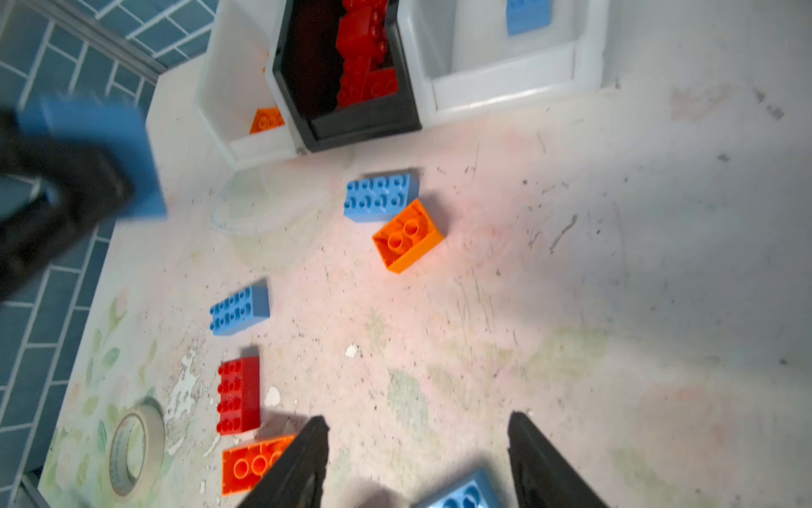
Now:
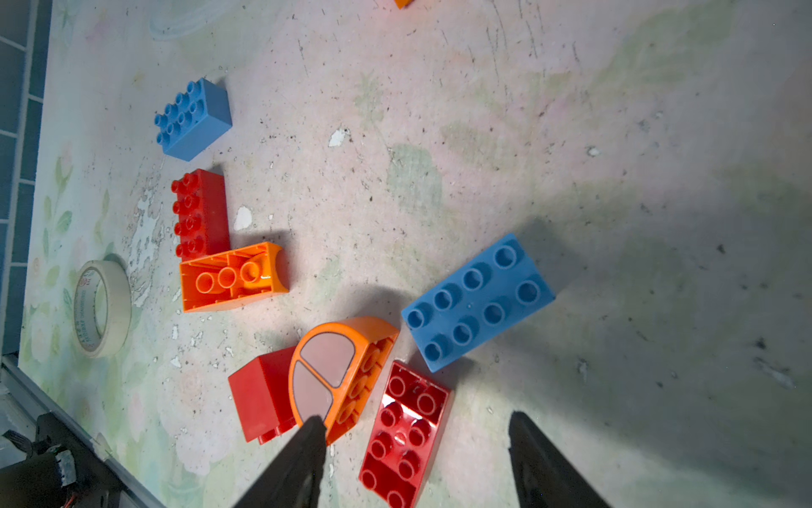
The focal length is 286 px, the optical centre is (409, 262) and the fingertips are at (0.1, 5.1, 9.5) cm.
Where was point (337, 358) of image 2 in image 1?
out of view
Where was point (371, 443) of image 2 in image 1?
out of view
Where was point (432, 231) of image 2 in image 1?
[421, 447]
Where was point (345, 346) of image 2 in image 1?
out of view
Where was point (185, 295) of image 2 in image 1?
[224, 479]
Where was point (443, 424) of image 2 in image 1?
out of view
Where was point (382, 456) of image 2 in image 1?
out of view
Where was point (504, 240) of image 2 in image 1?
[474, 472]
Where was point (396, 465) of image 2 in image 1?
out of view
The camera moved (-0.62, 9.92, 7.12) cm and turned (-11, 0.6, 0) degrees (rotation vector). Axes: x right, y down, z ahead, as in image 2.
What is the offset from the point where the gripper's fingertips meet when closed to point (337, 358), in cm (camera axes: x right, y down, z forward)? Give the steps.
In image 1: out of view, so can't triangulate
Depth ≈ 14.3 cm
Right of the camera ≈ -3.6 cm
Down from the camera ≈ 4.5 cm
Offset = (right, down, depth) − fingertips = (-3.6, 4.5, 14.3) − (0.1, 5.1, 9.5) = (-3.7, -0.6, 4.8) cm
Between the fingers? no
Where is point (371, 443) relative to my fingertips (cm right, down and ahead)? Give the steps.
In image 1: out of view, so can't triangulate
Depth ≈ 14.3 cm
Right of the camera ≈ -1.9 cm
Down from the camera ≈ 8.4 cm
Offset = (right, down, depth) − fingertips = (-1.9, 8.4, 14.3) − (0.1, 5.1, 9.5) = (-2.0, 3.3, 4.8) cm
Between the fingers? no
